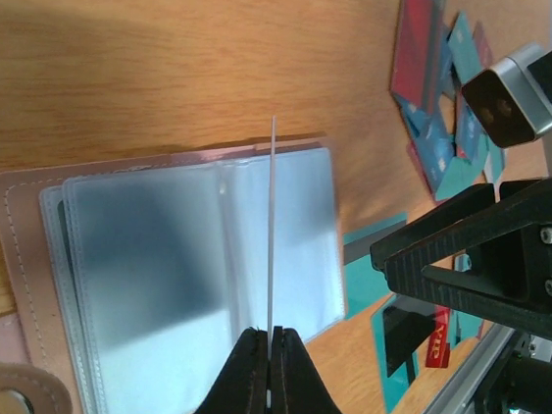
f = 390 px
Question: Does the point at <133, 68> sit beyond the 180 millimeters mark from the camera? Yes or no?
Answer: no

Question: Can you tell how far the point at <291, 177> is from the camera?
Answer: 184 millimeters

Question: Determine whether the point at <345, 403> is positioned farther from the camera than the point at <432, 250>. Yes or no?
Answer: yes

Question: Determine whether the point at <337, 129> is positioned at a distance of less than 400 millimeters from the camera. Yes or no?
Answer: yes

Question: the camera and the point at <190, 183> less than 290 millimeters apart? Yes or no?
Answer: yes

